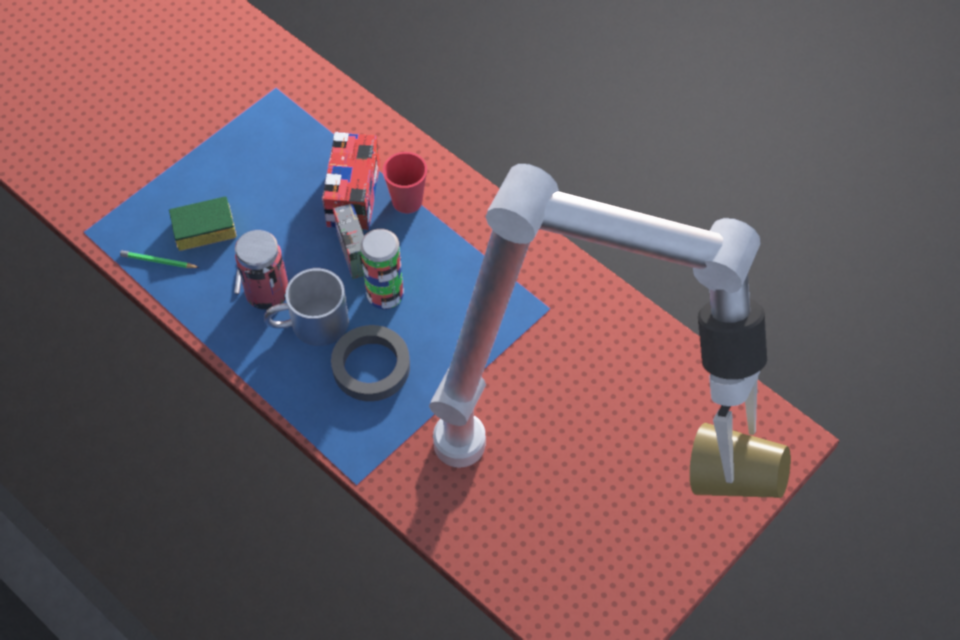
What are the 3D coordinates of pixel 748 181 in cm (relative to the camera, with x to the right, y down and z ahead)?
(60.6, -31.2, 326.3)

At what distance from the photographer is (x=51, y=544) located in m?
1.49

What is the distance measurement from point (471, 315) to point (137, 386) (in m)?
1.56

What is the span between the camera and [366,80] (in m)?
3.42

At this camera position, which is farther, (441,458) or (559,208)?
(441,458)

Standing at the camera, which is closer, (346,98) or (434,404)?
(434,404)

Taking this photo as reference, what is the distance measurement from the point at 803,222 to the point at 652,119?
430mm

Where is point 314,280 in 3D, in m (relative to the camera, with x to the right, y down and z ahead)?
(-0.234, -0.056, 2.047)

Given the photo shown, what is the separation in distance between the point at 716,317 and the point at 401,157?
737mm

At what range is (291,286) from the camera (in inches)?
79.50

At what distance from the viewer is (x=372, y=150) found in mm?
2138

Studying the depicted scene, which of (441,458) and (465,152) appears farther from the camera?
(465,152)

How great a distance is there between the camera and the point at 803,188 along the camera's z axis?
325.2cm

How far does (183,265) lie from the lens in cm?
211.4

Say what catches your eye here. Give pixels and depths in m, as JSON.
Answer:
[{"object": "mug", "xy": [314, 308], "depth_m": 2.079}]

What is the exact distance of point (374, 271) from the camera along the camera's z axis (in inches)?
78.46

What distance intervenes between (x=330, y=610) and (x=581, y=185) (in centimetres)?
111.9

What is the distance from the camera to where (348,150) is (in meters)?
2.14
